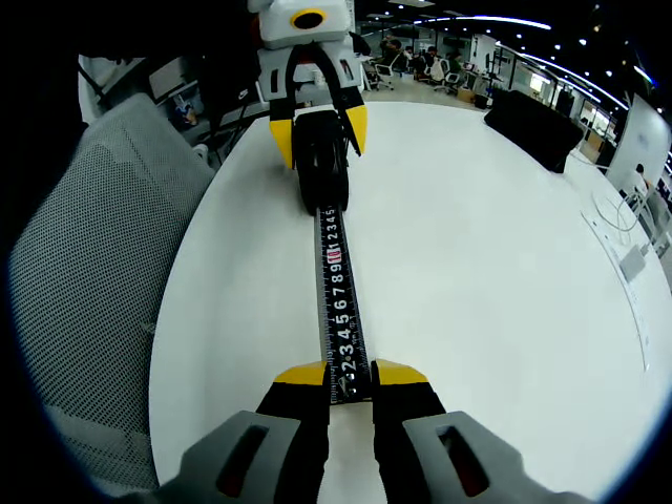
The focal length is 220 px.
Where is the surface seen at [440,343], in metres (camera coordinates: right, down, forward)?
(0.063, 0.056, 0.129)

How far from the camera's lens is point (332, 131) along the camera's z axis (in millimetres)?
162

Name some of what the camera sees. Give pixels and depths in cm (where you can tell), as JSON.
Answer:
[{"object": "mesh chair", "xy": [96, 273]}, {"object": "tape measure case", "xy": [320, 154], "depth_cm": 16.6}]

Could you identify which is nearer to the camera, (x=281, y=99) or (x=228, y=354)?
(x=228, y=354)

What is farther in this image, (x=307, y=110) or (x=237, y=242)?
(x=307, y=110)

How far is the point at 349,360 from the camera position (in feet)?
0.402

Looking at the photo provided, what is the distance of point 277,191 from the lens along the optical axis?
9.33 inches

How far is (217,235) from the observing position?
0.666 ft

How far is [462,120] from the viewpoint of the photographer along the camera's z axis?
0.387 metres

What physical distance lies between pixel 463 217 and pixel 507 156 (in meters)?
0.236

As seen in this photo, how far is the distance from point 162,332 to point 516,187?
437mm

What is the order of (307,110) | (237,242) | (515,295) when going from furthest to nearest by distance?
(307,110), (237,242), (515,295)

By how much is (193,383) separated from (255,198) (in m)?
0.198

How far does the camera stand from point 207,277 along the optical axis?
6.81 inches

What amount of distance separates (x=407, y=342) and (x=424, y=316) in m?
0.022

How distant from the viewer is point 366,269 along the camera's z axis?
0.168 metres

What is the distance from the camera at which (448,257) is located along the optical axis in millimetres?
169

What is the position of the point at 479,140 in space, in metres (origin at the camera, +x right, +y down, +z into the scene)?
(0.251, -0.220, 0.318)
